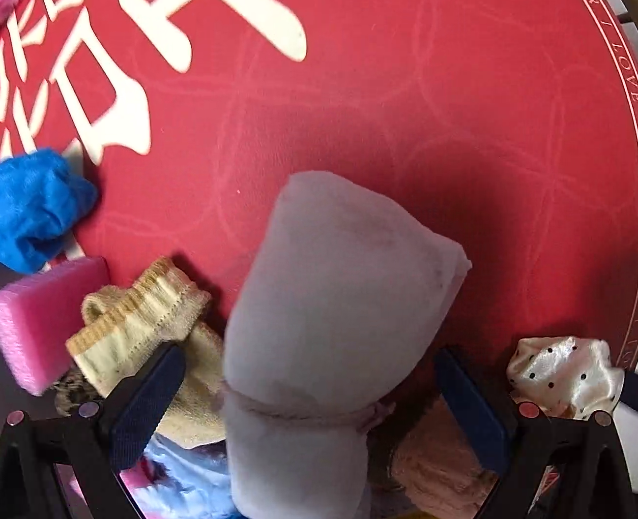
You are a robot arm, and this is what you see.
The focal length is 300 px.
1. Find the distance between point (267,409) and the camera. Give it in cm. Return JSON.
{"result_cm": 8.6}
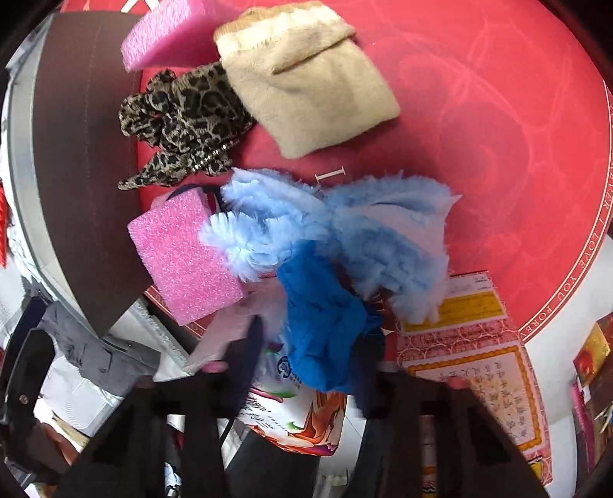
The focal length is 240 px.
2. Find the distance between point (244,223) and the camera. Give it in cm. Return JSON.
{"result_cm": 11.0}
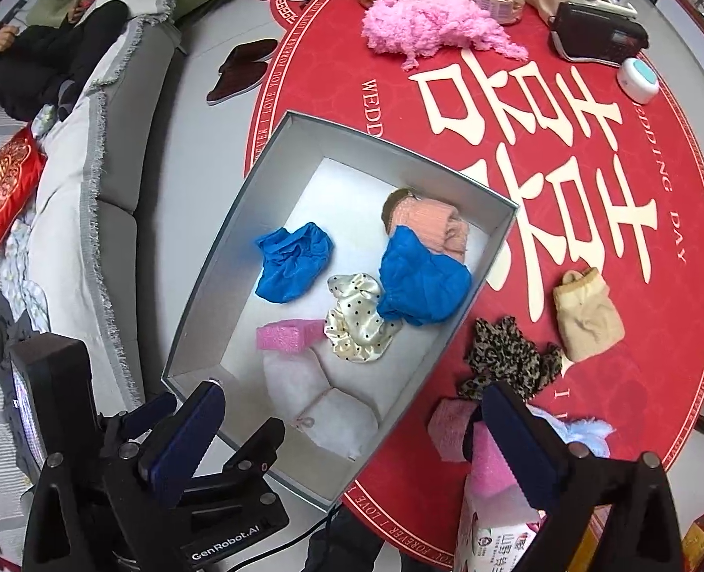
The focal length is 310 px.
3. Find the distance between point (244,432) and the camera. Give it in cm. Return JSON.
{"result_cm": 25.7}
